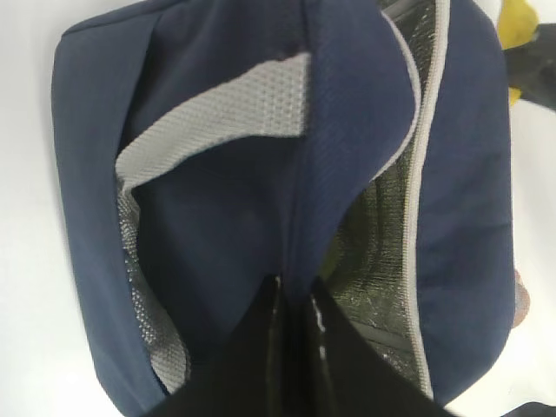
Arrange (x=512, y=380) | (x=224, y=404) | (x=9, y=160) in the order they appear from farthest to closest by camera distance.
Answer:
(x=512, y=380)
(x=9, y=160)
(x=224, y=404)

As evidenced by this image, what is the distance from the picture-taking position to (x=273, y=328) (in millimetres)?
88

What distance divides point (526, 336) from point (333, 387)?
1.663 feet

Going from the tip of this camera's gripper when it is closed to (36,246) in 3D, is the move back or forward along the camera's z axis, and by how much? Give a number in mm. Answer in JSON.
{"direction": "forward", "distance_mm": 191}

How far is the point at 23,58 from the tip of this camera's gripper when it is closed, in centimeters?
29.2

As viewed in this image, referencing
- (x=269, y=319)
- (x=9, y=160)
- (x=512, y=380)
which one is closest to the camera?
(x=269, y=319)

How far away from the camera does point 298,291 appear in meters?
0.104

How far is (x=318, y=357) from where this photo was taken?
0.257 ft

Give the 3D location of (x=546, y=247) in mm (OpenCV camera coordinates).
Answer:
(289, 57, 465)

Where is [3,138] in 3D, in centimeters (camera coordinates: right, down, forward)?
(-19.2, -3.9, 30.2)

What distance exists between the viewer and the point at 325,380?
71 millimetres

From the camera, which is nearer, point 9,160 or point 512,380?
point 9,160

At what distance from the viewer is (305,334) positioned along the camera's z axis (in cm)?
9.4

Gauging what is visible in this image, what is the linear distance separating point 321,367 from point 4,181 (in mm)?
306

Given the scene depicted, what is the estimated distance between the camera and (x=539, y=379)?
0.486 meters

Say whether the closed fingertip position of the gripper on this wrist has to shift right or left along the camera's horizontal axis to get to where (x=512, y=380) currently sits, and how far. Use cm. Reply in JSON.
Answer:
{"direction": "right", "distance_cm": 25.5}

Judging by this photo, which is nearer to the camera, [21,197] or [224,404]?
[224,404]

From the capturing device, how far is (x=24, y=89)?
12.06 inches

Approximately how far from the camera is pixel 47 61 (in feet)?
1.022

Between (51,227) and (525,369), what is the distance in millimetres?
501

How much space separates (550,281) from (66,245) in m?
0.484

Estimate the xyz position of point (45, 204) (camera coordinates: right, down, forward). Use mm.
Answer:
(-169, 7, 313)

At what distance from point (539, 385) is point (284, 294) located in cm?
52.0

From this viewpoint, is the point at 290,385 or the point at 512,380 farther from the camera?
the point at 512,380

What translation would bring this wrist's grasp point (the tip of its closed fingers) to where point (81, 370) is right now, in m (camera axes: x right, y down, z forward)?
(-0.150, 0.097, 0.204)

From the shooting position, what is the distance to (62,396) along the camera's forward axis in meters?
0.319
